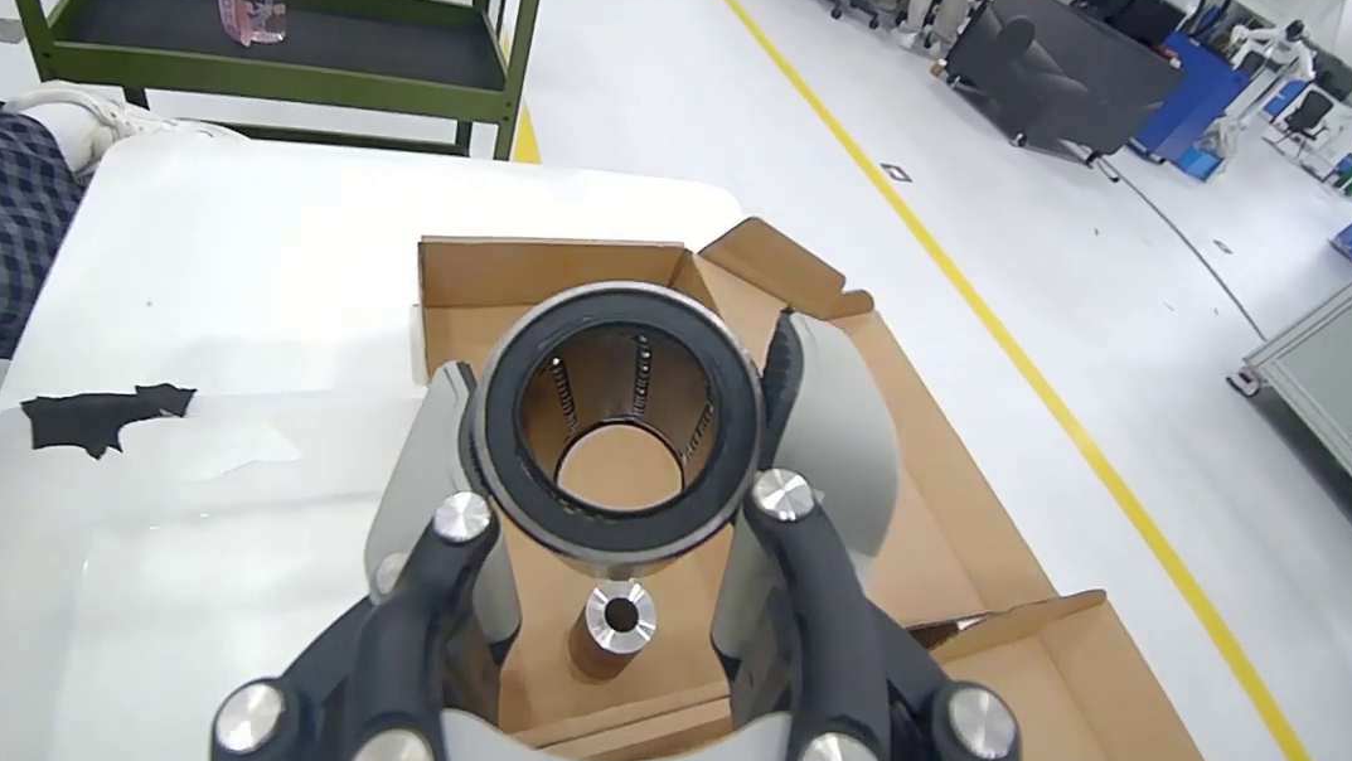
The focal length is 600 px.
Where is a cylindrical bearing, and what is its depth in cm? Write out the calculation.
Pixel: (616, 621)
Edges: (582, 609), (642, 648)
Size in the image = √((642 − 582)² + (648 − 609)²) = 72 px
Real size ≈ 3.6 cm
Distance from the camera = focal length × real size ÷ size in the image = 600 × 3.6 ÷ 72 = 30.0 cm
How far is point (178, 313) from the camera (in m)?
0.404
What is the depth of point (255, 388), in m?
0.386
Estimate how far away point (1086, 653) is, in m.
0.407
